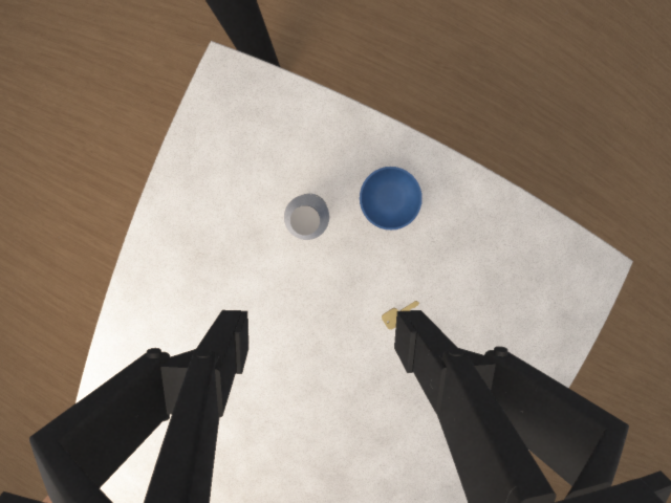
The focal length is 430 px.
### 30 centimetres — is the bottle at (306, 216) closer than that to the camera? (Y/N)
N

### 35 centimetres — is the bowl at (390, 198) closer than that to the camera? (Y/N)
N

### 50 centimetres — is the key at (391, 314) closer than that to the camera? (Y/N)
N

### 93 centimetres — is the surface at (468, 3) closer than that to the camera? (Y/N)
N

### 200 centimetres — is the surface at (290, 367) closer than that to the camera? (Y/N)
Y

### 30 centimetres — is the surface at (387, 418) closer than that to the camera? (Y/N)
N

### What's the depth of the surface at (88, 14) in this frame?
about 131.7 centimetres

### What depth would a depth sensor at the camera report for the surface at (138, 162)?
about 141.4 centimetres

